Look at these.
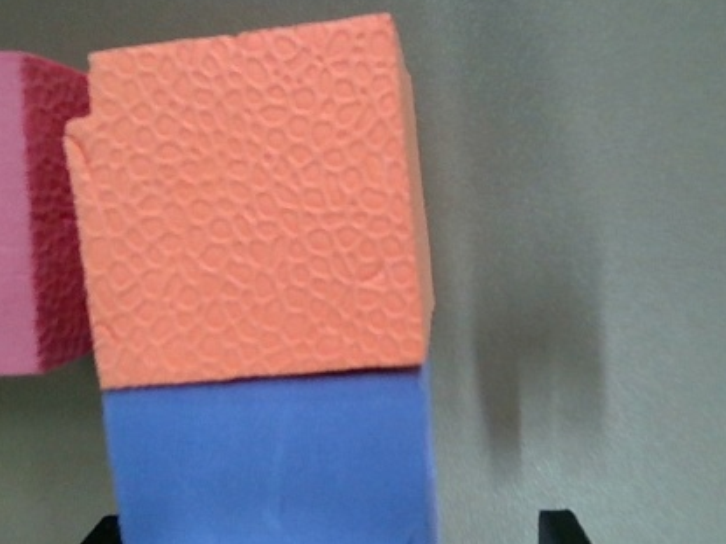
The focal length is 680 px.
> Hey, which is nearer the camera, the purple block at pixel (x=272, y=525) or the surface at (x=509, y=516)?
the purple block at pixel (x=272, y=525)
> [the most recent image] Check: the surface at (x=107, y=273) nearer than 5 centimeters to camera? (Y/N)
N
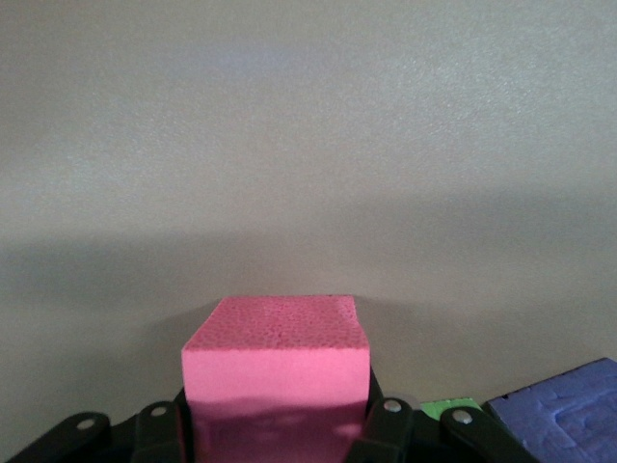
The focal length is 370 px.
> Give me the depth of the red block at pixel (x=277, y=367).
11.3 centimeters
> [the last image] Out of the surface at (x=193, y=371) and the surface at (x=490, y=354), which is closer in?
the surface at (x=193, y=371)
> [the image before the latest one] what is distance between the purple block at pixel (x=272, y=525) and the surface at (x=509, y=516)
8.1 centimeters
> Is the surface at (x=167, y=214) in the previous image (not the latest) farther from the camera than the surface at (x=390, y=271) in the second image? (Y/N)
N
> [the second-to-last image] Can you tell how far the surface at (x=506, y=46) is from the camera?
16.8 centimeters
